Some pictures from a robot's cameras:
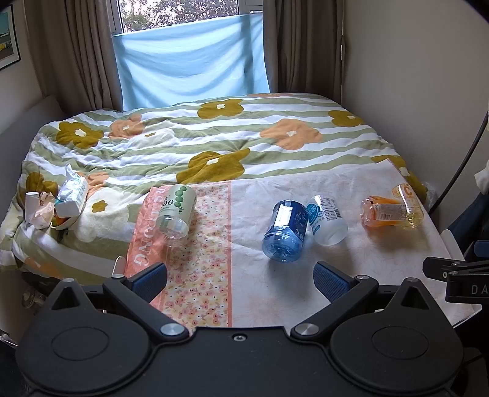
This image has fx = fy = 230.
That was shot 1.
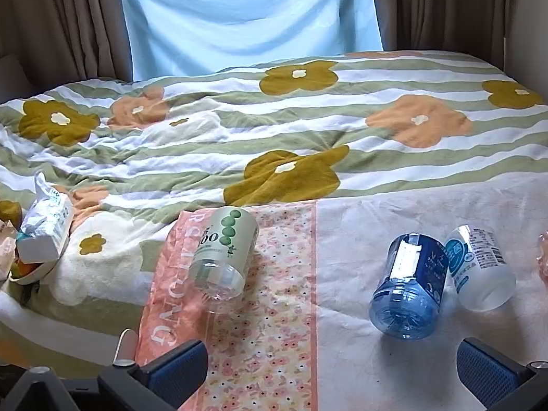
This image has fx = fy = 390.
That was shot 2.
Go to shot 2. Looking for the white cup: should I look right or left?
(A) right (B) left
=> (A) right
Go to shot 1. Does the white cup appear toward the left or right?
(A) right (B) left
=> (A) right
